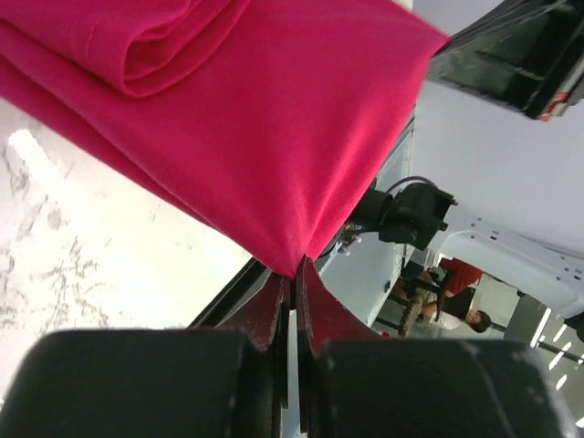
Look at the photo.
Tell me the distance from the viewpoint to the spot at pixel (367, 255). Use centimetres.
Close to 76.4 cm.
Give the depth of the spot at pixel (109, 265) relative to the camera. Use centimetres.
25.1 cm, roughly.
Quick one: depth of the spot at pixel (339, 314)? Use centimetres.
The depth is 8.7 cm.
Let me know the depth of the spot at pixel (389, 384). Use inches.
1.2 in.
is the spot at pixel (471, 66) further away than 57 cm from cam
Nope
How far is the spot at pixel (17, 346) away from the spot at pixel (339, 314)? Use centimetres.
~22.5 cm
